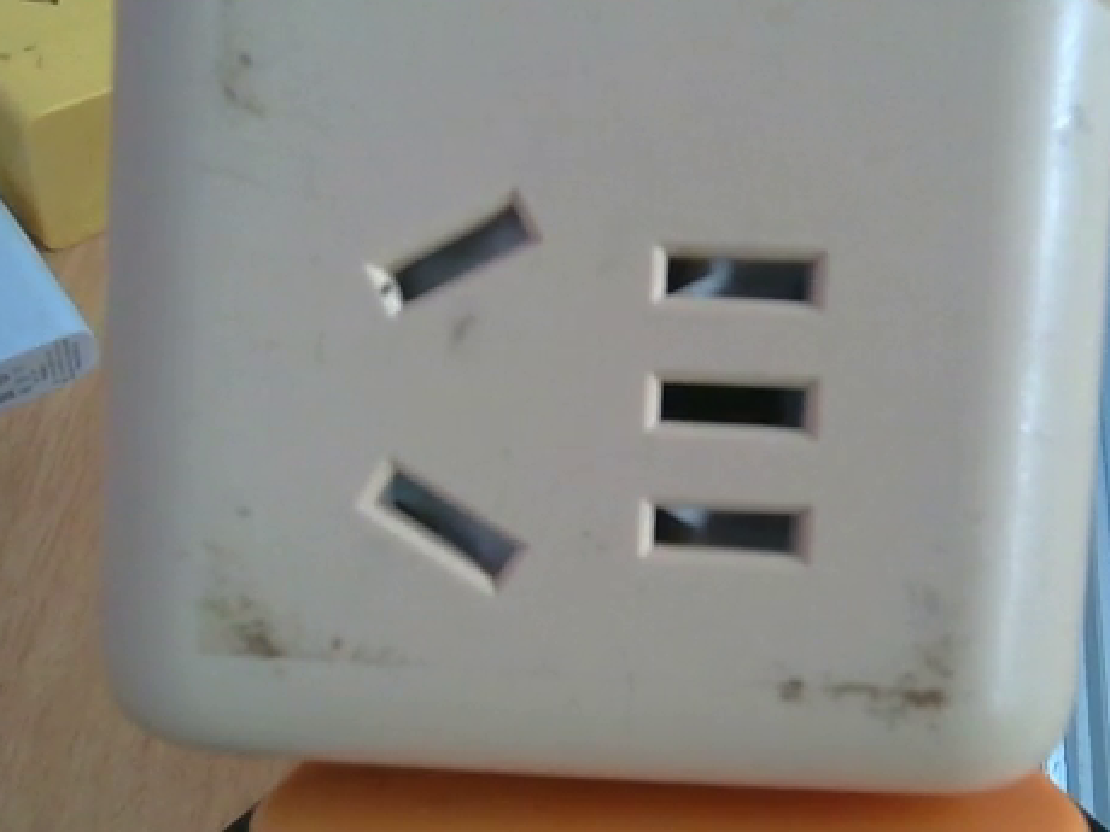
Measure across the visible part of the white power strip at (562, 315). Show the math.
Real span: about 5.2 cm
Endpoints: (112, 302), (1101, 331)
Apparent span = sqrt((1101 - 112)^2 + (331 - 302)^2) = 989 px
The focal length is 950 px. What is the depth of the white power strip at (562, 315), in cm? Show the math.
Depth = focal length * real span / apparent span = 950 * 5.2 / 989 = 5.0 cm
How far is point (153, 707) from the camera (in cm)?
5.1
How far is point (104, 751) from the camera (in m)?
0.222
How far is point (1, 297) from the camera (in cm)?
22.1
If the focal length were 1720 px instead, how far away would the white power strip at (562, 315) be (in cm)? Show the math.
Depth = focal length * real span / apparent span = 1720 * 5.2 / 989 = 9.0 cm
